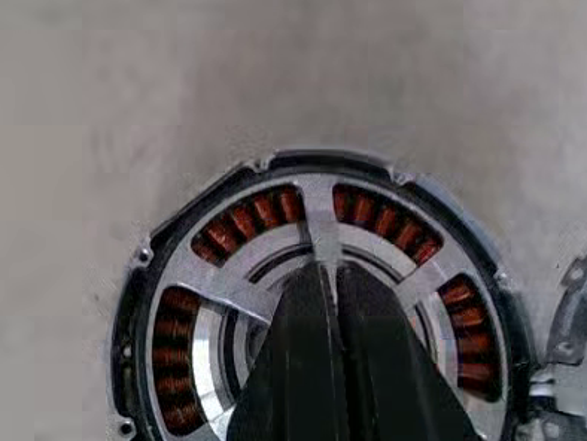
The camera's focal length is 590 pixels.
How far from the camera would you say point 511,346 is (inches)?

4.5 inches.

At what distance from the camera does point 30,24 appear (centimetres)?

About 15.8 centimetres.

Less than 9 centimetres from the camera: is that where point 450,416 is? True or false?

true

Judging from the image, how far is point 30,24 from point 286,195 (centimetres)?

Just about 9.9 centimetres.

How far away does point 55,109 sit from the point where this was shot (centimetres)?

Somewhere near 15.2 centimetres.

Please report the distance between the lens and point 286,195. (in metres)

I'd say 0.113 metres.

